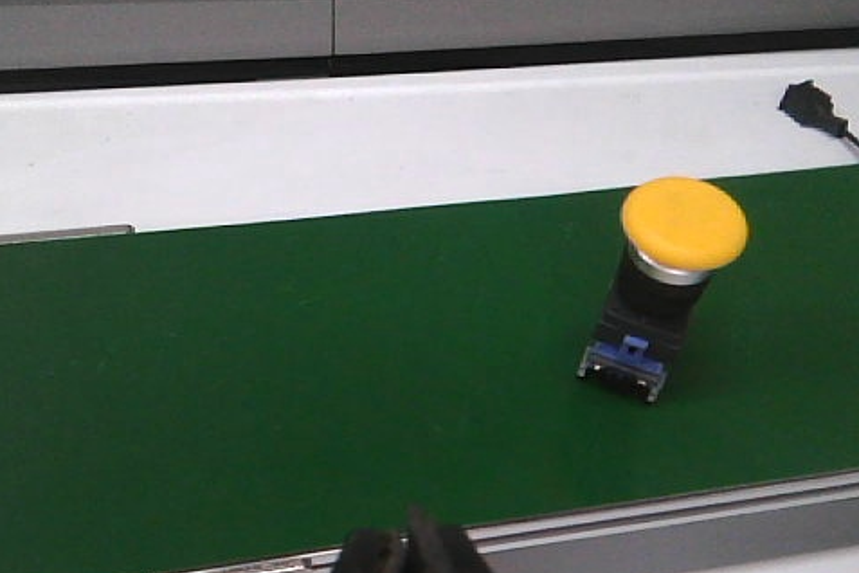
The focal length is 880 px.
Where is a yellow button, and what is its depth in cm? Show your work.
Pixel: (685, 224)
Edge pixels: (622, 223), (746, 223)
Apparent span = 746 - 622 = 124 px
Physical span ~ 3.8 cm
Depth = focal length * physical span / apparent span = 880 * 3.8 / 124 = 27.0 cm
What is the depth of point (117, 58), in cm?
51.5
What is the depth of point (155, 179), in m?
0.48
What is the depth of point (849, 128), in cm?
53.5
